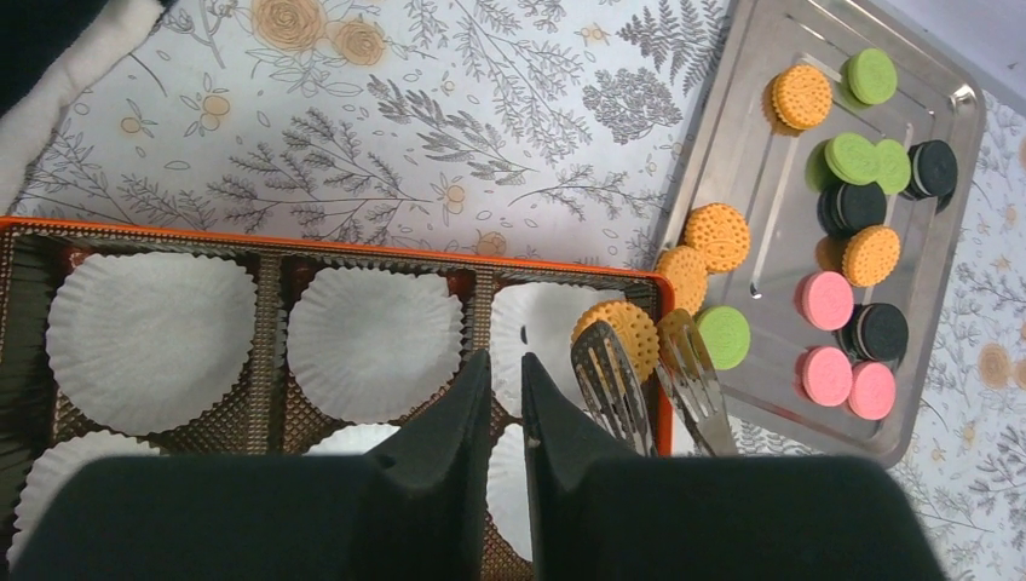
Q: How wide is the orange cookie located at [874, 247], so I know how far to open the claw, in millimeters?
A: To fit around the orange cookie located at [874, 247], the fingers should spread 51 millimeters.
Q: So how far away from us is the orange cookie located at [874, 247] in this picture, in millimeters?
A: Relative to the camera, the orange cookie located at [874, 247] sits at a depth of 389 millimeters.
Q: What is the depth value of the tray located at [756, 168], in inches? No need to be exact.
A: The tray located at [756, 168] lies at roughly 15 inches from the camera.
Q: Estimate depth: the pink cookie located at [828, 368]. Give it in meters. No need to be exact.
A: The estimated depth of the pink cookie located at [828, 368] from the camera is 0.39 meters.
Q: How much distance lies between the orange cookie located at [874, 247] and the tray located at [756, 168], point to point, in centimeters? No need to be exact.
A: Measured point to point, the orange cookie located at [874, 247] and the tray located at [756, 168] are 11 centimeters apart.
